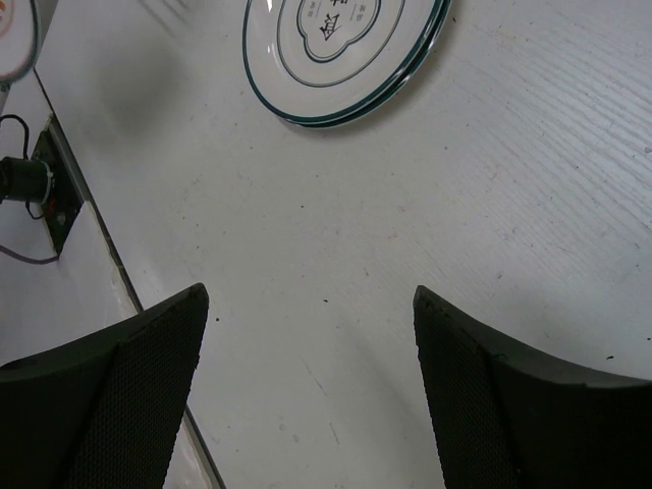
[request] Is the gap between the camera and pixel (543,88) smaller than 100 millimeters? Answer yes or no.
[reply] no
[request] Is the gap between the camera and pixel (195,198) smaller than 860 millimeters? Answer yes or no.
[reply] yes
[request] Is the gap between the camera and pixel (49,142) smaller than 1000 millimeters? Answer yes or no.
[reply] yes
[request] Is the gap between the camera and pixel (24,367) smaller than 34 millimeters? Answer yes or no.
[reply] no
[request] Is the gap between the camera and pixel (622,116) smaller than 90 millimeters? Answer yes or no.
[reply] no
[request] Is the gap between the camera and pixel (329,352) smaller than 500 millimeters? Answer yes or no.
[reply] yes
